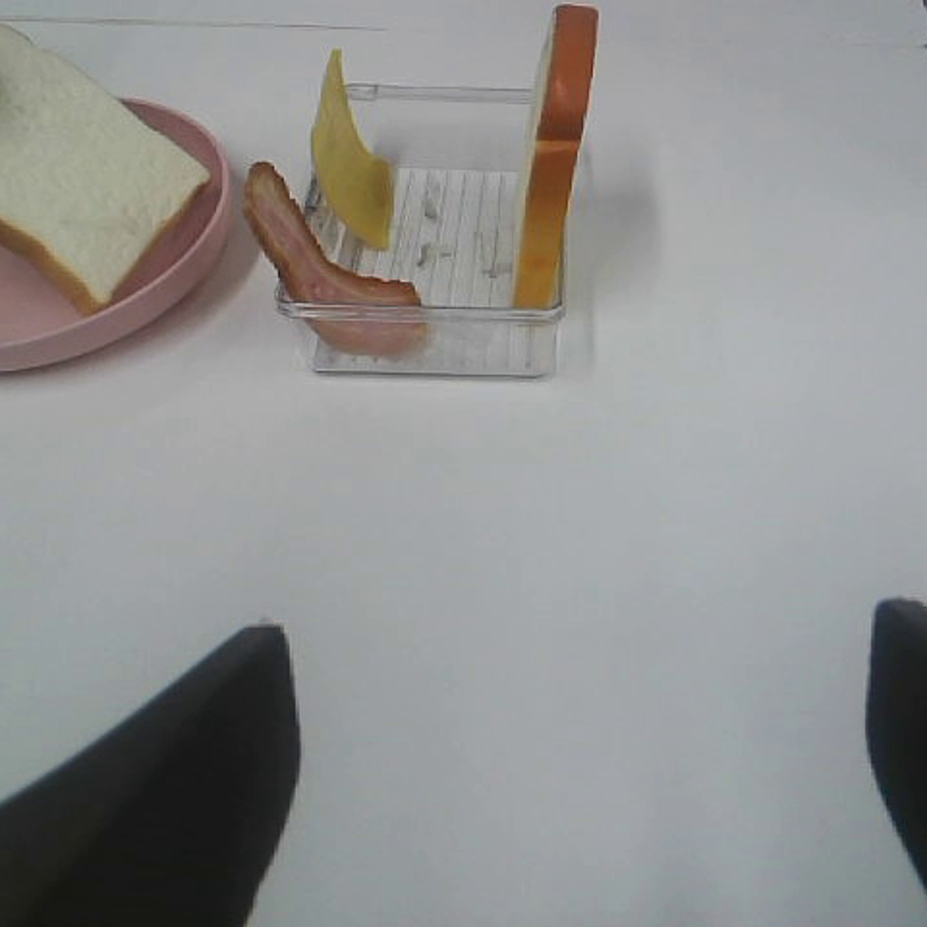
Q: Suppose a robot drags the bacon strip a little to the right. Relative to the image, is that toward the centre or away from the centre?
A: toward the centre
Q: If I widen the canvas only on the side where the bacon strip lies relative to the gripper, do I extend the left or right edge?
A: left
